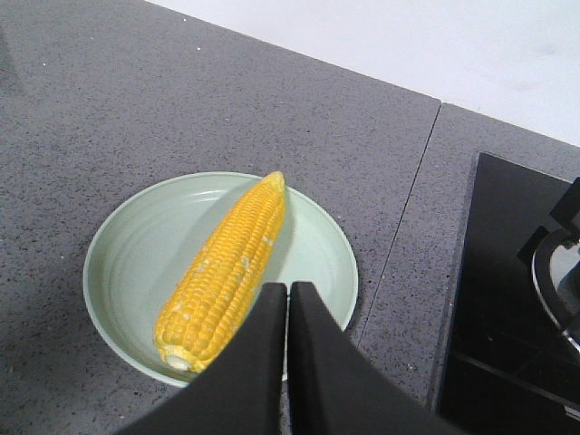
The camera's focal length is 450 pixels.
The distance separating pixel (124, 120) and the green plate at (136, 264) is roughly 19.7 cm.
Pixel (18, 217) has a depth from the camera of 35.4 cm.
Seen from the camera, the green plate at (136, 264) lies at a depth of 33.0 cm.
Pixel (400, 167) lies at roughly 48.3 cm from the camera.
